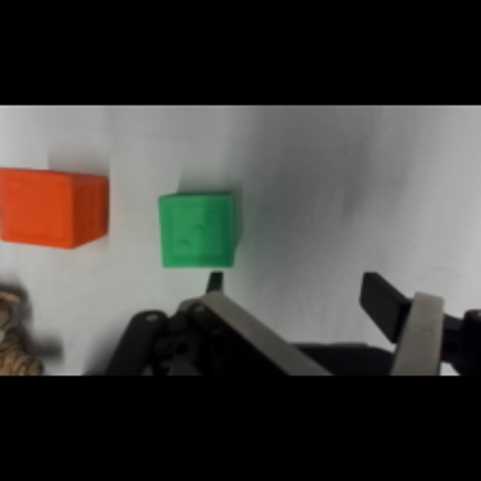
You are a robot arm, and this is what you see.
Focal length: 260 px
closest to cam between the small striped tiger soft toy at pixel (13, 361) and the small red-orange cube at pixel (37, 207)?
small red-orange cube
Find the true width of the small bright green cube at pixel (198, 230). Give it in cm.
5.2
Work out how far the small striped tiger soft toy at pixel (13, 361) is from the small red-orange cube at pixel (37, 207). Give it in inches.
5.9
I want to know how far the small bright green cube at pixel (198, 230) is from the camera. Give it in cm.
18.4
